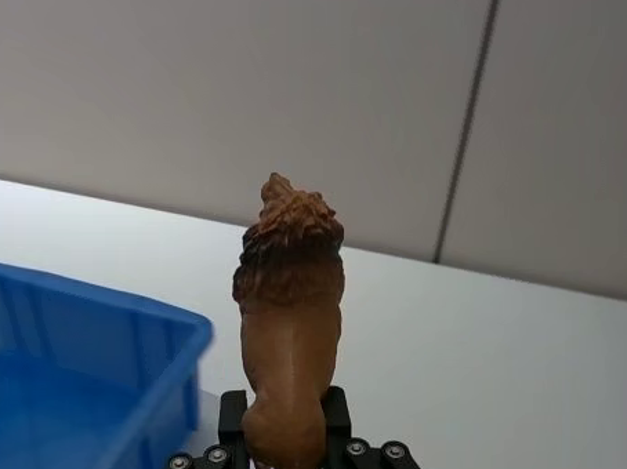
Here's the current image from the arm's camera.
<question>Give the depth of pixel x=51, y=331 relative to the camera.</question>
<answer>It's 33.6 cm away.</answer>
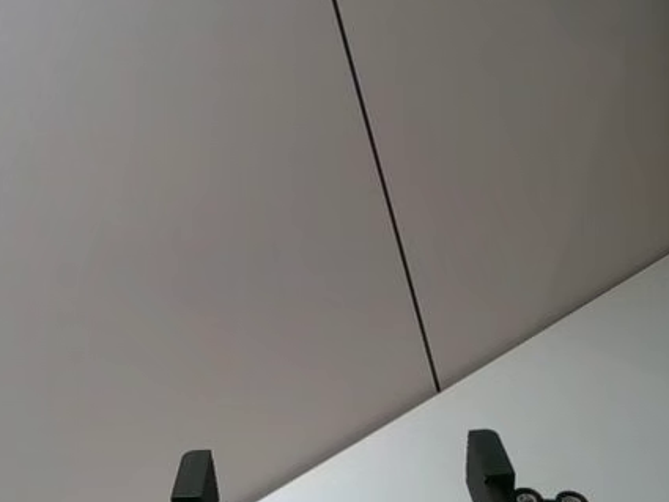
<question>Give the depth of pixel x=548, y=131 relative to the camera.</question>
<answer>It's 63.3 cm away.</answer>
